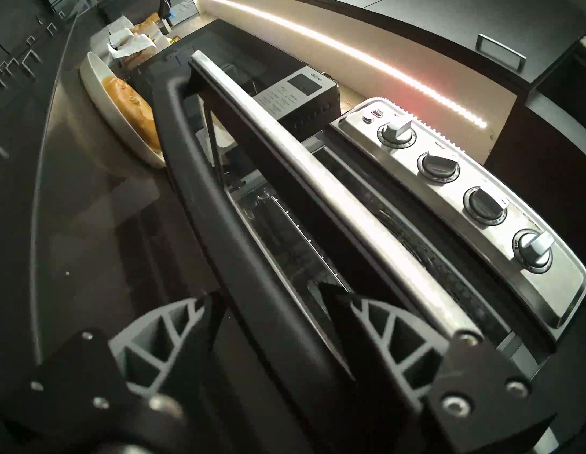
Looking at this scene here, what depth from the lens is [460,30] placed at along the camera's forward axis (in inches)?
18.97

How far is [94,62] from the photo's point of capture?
282 millimetres

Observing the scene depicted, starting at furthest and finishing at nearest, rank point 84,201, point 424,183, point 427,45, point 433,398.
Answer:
point 427,45 → point 424,183 → point 84,201 → point 433,398

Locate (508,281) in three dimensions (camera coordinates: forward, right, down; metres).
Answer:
(0.238, 0.216, 0.055)

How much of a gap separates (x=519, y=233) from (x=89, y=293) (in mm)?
364

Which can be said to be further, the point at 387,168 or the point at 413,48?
the point at 413,48

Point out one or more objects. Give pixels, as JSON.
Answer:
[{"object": "dark door handle", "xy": [203, 183]}]

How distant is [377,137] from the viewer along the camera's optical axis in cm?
34.4

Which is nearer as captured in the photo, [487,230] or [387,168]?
[487,230]

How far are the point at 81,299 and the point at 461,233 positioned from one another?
1.052ft

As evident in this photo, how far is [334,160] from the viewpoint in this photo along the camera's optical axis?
36.2 cm

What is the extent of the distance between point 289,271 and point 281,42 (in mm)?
1285

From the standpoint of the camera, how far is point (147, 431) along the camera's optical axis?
42 mm

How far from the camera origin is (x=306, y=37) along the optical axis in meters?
0.97

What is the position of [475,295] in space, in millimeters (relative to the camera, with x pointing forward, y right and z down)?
(254, 188, 70)

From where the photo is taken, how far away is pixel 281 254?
300 millimetres

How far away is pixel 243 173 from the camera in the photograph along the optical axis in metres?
0.38

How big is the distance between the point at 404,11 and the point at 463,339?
77.8cm
